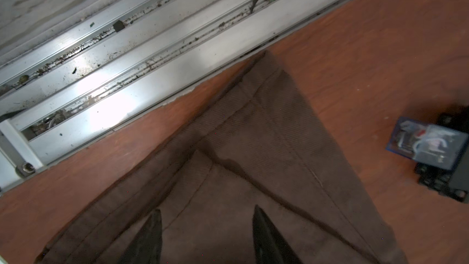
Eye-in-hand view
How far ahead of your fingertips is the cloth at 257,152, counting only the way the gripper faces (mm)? 46
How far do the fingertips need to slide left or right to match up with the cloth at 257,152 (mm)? 36 to the right
